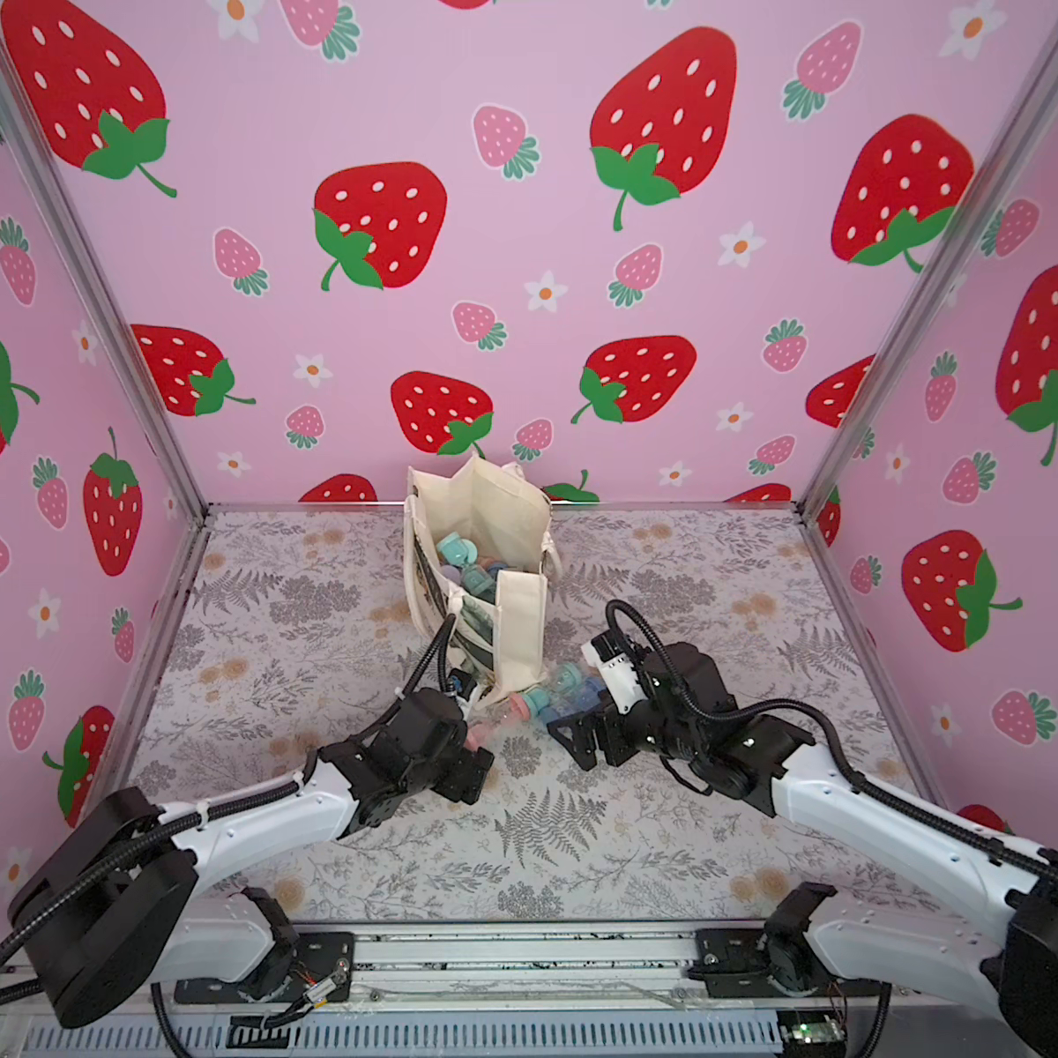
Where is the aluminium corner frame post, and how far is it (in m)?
(965, 230), 0.854 m
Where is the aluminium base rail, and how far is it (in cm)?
(420, 992), 74.3 cm
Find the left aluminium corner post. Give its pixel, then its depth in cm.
(54, 191), 80.9 cm
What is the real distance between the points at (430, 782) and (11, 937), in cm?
42.1
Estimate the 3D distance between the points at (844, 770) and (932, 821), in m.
0.07
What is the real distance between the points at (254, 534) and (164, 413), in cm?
25.6
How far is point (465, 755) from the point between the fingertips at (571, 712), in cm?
15.3
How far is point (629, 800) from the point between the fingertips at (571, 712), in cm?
17.4
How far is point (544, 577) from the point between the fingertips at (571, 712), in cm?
17.7
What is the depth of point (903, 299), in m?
0.96
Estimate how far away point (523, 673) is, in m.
0.99
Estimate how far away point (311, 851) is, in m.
0.84
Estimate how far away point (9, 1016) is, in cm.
72.6
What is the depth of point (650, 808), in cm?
87.5
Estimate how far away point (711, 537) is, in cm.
119.9
